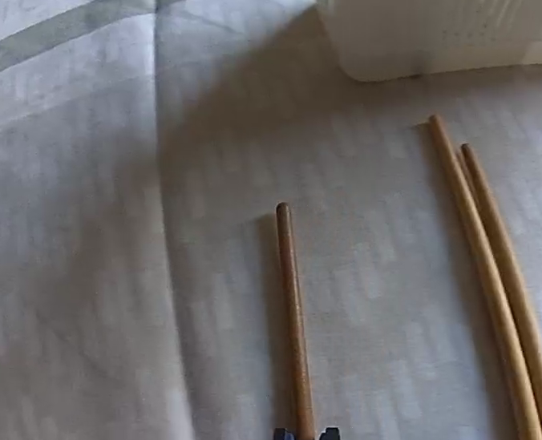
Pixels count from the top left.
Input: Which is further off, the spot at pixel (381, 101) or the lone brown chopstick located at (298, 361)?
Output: The spot at pixel (381, 101) lies farther out.
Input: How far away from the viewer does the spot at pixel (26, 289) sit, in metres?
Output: I'd say 0.147 m.
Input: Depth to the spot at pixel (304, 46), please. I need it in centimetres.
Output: Looks like 17.2 cm.
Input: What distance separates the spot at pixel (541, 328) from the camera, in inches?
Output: Close to 5.0 in.
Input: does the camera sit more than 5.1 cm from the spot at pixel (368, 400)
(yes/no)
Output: yes
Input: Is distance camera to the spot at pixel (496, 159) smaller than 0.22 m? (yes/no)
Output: yes
